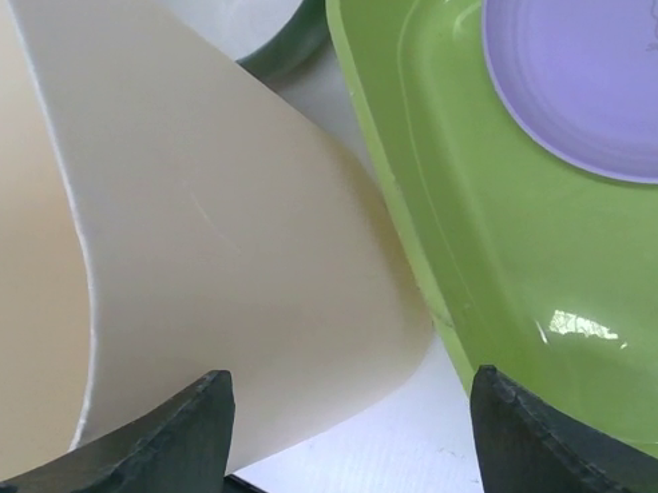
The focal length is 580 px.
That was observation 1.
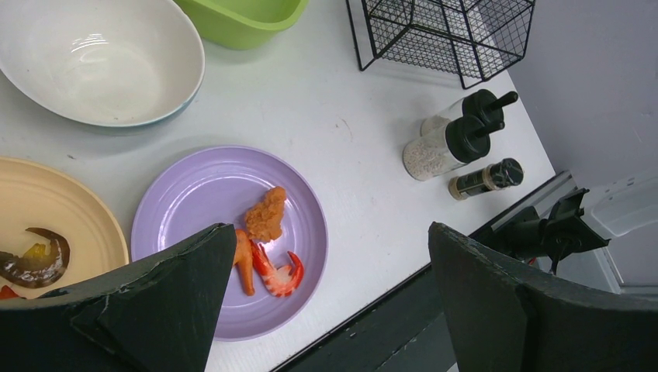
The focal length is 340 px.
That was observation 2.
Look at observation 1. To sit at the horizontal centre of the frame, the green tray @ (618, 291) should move left.
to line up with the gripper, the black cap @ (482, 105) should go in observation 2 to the left.
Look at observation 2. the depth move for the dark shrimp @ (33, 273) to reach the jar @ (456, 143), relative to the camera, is farther
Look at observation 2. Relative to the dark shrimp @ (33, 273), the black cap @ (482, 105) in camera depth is farther.
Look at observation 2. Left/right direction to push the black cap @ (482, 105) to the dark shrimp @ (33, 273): left.
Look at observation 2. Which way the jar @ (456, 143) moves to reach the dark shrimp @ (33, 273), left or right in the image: left.
